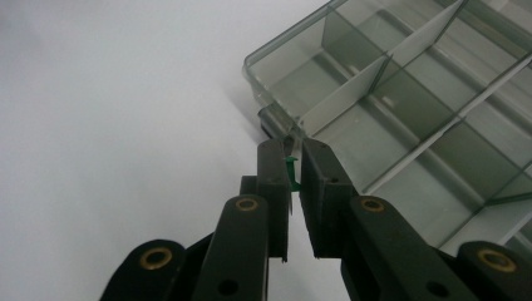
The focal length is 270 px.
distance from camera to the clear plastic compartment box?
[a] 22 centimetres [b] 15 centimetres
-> [b]
